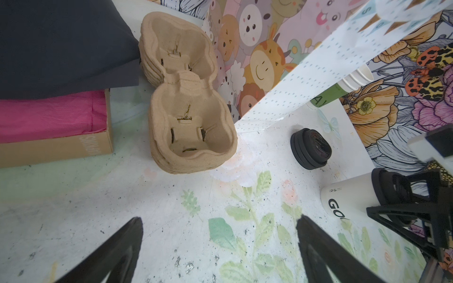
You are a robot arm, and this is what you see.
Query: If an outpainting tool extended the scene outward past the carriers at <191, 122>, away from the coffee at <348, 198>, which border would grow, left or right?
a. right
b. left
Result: b. left
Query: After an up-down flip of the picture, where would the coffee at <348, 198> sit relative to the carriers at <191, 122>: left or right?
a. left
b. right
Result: b. right
